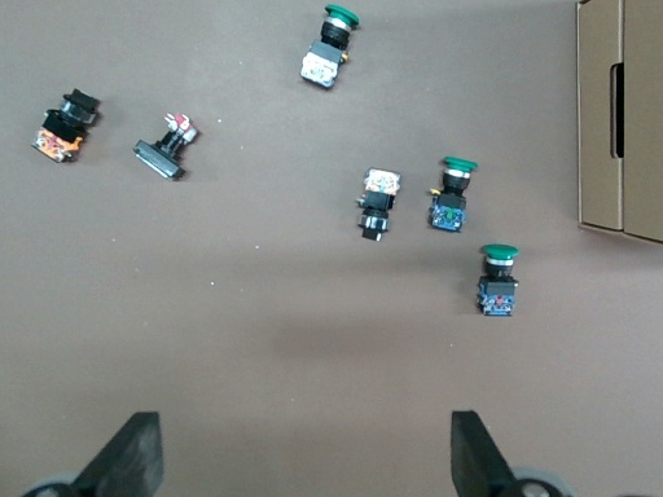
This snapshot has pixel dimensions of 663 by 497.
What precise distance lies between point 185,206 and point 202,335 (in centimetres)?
15.2

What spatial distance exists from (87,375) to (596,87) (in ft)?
2.140

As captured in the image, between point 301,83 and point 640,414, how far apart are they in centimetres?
57.0

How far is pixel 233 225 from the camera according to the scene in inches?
22.26

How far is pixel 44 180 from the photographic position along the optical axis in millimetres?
554

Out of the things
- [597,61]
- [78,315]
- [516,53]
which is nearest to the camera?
[597,61]

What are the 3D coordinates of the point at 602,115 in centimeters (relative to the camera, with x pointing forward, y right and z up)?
(50.4, 27.7, 13.6)

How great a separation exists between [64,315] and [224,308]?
0.187 metres

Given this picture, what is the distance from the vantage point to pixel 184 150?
0.550 m

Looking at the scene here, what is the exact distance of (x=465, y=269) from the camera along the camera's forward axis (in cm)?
57.7

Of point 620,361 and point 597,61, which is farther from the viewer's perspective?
point 620,361

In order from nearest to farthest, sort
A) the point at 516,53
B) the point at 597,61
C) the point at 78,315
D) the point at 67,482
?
the point at 67,482, the point at 597,61, the point at 516,53, the point at 78,315

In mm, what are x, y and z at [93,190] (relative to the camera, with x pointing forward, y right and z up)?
(557, -264, 64)

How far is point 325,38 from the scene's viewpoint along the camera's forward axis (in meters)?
0.515

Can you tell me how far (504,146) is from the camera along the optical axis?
554mm

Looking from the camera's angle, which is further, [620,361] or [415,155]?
[620,361]

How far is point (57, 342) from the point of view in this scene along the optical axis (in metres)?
0.587

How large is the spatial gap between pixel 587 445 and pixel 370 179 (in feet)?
1.412

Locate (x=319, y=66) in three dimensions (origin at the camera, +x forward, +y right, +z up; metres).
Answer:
(0.516, -0.013, 0.188)

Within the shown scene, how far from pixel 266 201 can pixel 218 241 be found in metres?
0.071

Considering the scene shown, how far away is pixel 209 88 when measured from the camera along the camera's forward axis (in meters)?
0.540

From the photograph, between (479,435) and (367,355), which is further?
(367,355)

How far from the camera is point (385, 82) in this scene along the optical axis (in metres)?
0.541
